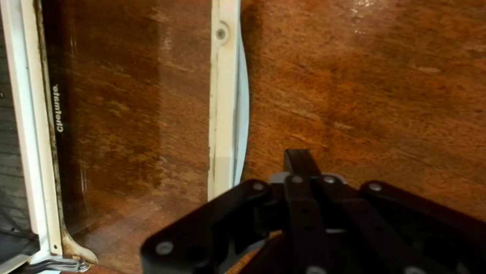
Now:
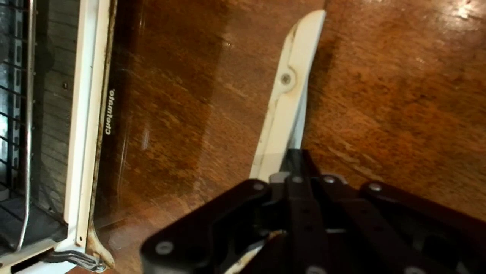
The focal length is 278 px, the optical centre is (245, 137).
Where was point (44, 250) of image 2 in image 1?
[18, 266]
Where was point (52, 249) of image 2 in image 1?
[27, 262]
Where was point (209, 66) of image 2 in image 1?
[145, 48]
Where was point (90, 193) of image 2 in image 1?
[55, 197]
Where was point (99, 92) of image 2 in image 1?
[41, 91]
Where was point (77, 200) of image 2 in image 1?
[41, 208]
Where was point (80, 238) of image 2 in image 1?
[55, 246]
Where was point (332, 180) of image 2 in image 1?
on the gripper
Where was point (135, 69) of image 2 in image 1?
[72, 66]
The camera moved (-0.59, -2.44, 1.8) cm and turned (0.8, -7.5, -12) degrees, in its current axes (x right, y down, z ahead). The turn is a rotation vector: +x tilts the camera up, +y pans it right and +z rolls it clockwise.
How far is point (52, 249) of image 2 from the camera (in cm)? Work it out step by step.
Same point in image 1: (27, 262)
Lens distortion: small
Without the rotation = (27, 262) rotated by (-0.8, 7.5, 12) degrees = (61, 215)
Shift in y = 215 − 249 = -34 px
Pixels from centre = 215 − 137 = 78 px
Depth = (focal length × move down − pixels from centre × move ahead) / shift = (278 × (-2.44) − 78 × 1.8) / (-34) = (-678.32 − 140.4) / (-34) = -818.72 / (-34) = 24.1 cm
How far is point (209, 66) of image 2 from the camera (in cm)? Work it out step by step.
Same point in image 1: (145, 48)
Lens distortion: small
Without the rotation = (145, 48) rotated by (-0.8, 7.5, 12) degrees = (204, 41)
Shift in y = 41 − 66 = -25 px
Pixels from centre = 41 − 137 = -96 px
Depth = (focal length × move down − pixels from centre × move ahead) / shift = (278 × (-2.44) − (-96) × 1.8) / (-25) = (-678.32 − (-172.8)) / (-25) = -505.52 / (-25) = 20.2 cm
